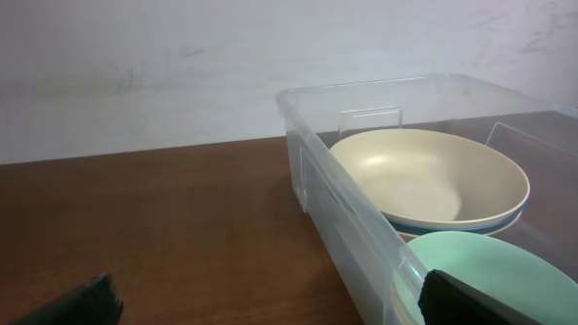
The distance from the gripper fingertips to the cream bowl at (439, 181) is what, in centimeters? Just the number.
36.9

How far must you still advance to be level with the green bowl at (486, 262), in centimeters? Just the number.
12.6

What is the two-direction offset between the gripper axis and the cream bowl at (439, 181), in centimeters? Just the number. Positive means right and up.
(20.9, -10.7)

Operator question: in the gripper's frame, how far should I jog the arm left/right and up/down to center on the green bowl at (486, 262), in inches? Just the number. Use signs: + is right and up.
(6.8, -4.0)

